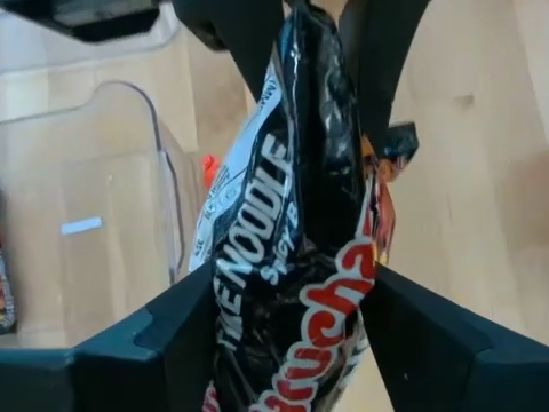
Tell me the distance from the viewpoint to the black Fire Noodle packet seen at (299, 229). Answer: 0.082 meters
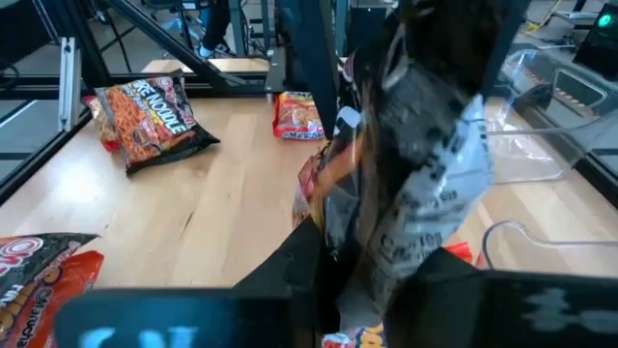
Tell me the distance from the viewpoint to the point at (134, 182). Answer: 0.393 meters
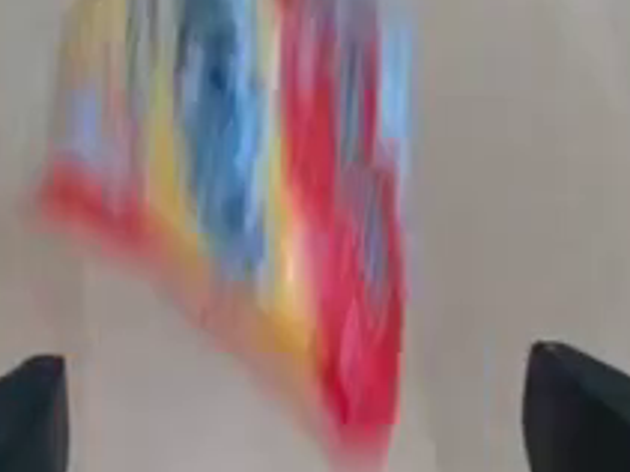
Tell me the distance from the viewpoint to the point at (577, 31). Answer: 0.351 meters
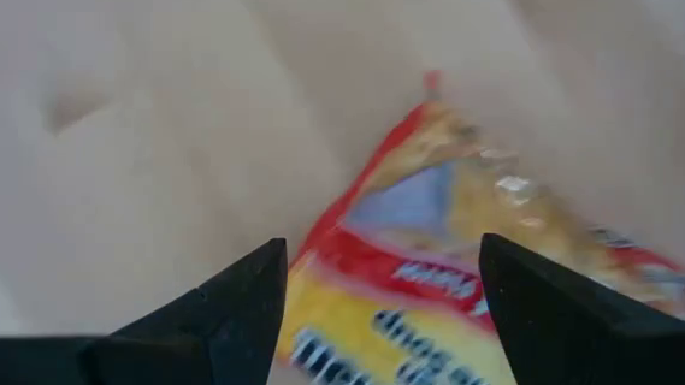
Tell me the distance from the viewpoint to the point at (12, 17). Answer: 0.164 meters
